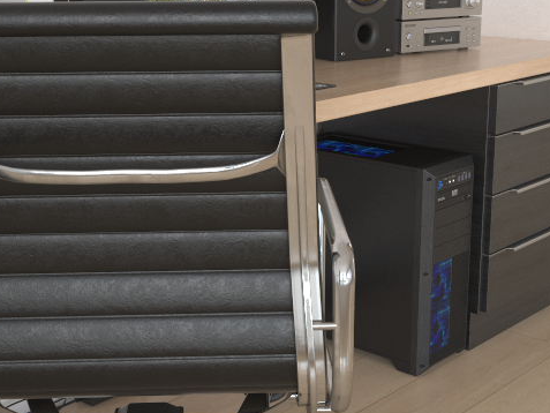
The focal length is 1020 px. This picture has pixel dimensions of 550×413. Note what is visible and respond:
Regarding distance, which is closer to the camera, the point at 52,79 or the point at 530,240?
the point at 52,79

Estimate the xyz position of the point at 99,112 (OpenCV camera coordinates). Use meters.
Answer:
(-0.22, -0.12, 1.25)

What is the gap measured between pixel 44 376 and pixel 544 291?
1.93 metres

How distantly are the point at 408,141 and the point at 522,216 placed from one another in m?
0.36

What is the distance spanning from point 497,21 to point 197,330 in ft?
6.77

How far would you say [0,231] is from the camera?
4.38 ft

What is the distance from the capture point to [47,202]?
1.32 m

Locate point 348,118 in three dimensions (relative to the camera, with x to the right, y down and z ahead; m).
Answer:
(0.20, -0.24, 2.80)

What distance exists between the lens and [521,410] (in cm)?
237

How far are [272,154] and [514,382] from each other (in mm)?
1463

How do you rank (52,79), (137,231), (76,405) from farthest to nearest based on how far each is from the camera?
(76,405), (137,231), (52,79)

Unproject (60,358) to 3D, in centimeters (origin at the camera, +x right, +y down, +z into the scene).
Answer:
(-29, 20, 138)

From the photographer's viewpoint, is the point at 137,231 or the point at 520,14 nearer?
the point at 137,231

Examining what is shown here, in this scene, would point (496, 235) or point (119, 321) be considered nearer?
point (119, 321)

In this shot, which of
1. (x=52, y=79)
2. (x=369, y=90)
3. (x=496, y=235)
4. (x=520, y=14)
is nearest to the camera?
(x=52, y=79)

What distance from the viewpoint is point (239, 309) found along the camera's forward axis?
1386mm

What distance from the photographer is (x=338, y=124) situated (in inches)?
111

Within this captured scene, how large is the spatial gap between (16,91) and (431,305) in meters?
1.49

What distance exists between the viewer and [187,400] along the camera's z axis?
94.8 inches

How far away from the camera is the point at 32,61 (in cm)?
121

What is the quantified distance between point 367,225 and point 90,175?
1.39 meters

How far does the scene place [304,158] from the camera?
129cm

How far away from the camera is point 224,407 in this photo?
7.79 feet
